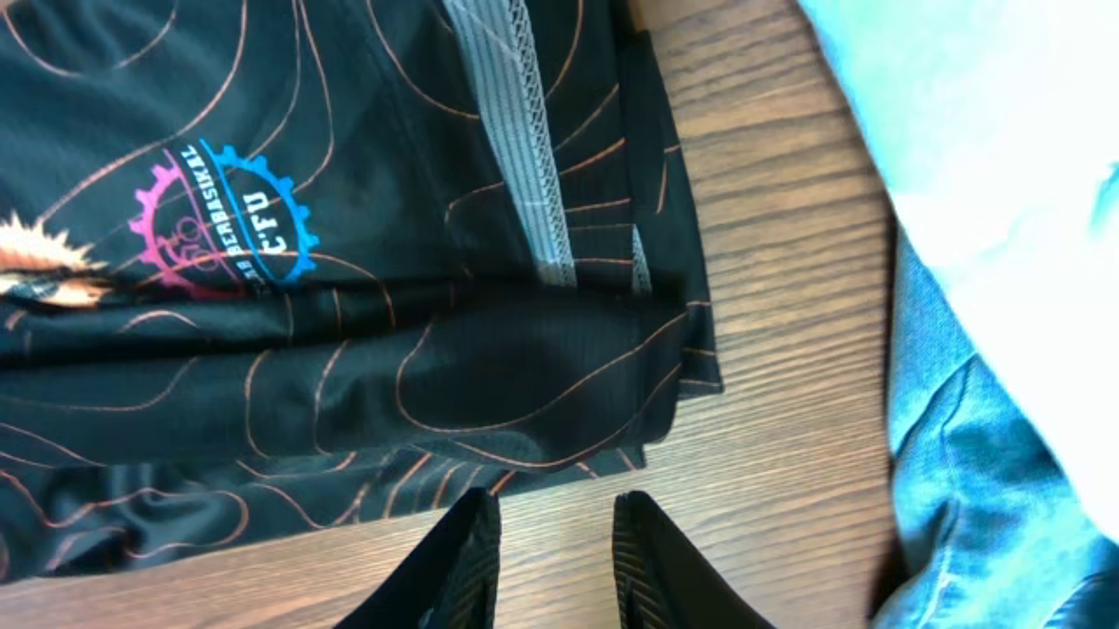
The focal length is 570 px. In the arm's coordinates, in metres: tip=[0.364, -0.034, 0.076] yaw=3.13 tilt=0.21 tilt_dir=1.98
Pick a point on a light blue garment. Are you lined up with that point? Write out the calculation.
Light blue garment: at (1011, 559)
Going straight down, the gripper lands at: (534, 309)
Error right in the picture ≈ 0.167 m
Error up in the picture ≈ -0.106 m
Picture right, in the arm's axes = (cos(yaw), sin(yaw)) = (cos(3.13), sin(3.13)) = (-1.000, 0.012)
Picture up, in the arm's axes = (-sin(yaw), cos(yaw)) = (-0.012, -1.000)
Move = error right × picture right + error up × picture up = 0.167 × (-1.000, 0.012) + (-0.106) × (-0.012, -1.000) = (-0.166, 0.108) m
Goal = tip + move = (0.364, -0.034) + (-0.166, 0.108) = (0.198, 0.074) m
Length of the move = √((-0.166)² + 0.108²) = 0.198 m
Lined up (within 0.02 m)? 0.198 ≥ 0.02, so no
